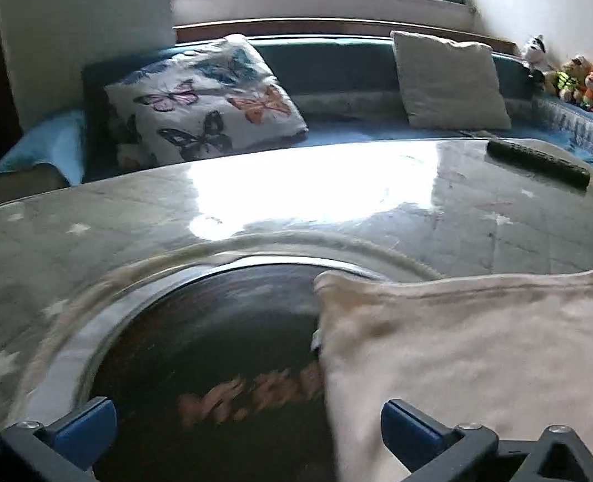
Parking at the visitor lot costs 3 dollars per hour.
[request] Which is nearer in depth, the remote at [538, 164] or the table at [357, 200]?
[reply] the table
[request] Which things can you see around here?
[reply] Sofa, two cushions, table, beige cloth, dark round object, black remote-like object, stuffed toys
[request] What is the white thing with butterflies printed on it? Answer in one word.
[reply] Cushion
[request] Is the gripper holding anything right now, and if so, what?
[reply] Nothing, its jaws look open and empty
[request] How far into the scene is the spot at pixel [554, 206], counting from the camera? A rough figure will do.
[reply] around 16 in
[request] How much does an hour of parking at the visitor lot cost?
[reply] 3 dollars
[request] Who's closer to the camera, the spot at pixel [149, 121] or the spot at pixel [320, 201]?
[reply] the spot at pixel [320, 201]
